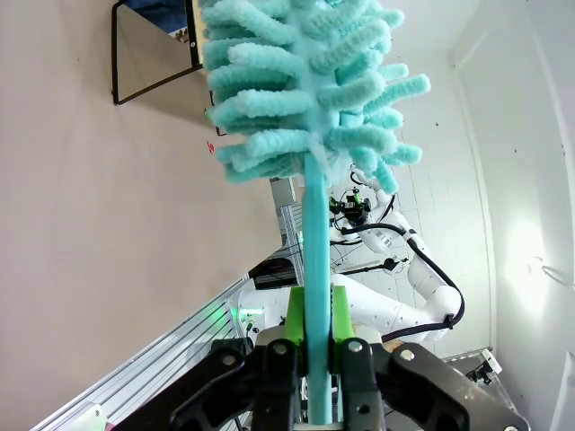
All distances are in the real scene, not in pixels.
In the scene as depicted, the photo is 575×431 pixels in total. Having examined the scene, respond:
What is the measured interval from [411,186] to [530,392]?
8.542 feet

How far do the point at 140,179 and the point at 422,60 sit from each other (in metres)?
3.66

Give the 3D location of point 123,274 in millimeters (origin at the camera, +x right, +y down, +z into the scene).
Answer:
(-231, 75, 412)

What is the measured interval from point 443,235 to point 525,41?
231.4cm

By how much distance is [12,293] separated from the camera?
0.23 meters

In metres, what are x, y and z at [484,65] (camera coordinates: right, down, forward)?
(1.797, -1.430, 2.372)

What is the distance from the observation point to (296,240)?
2.11m

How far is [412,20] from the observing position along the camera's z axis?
2532mm

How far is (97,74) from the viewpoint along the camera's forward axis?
1.313 ft

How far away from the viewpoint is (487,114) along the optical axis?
8.709ft

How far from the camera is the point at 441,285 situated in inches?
37.27

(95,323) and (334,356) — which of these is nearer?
(334,356)

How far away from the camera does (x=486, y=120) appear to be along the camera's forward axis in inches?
106.91

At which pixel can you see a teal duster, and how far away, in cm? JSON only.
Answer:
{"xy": [305, 81], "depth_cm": 10.4}

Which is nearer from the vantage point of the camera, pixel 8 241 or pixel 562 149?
pixel 8 241

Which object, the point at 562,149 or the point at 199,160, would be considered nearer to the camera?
the point at 199,160

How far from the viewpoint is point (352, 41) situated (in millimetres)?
94

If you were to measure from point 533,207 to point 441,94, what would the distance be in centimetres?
168.6
